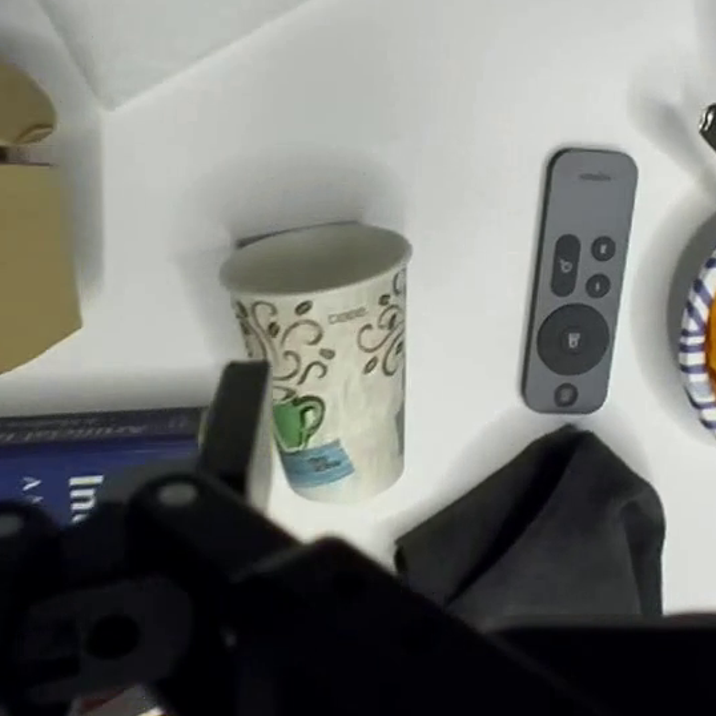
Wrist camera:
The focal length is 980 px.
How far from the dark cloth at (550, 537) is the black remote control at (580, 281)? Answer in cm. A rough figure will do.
Roughly 13 centimetres.
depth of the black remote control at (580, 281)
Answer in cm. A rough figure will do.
Roughly 50 centimetres.
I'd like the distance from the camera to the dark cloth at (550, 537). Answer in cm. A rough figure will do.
Roughly 50 centimetres.
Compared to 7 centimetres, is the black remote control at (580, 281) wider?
No.
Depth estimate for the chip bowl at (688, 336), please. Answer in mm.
Roughly 489 millimetres.
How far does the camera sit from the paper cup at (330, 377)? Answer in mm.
Roughly 428 millimetres.
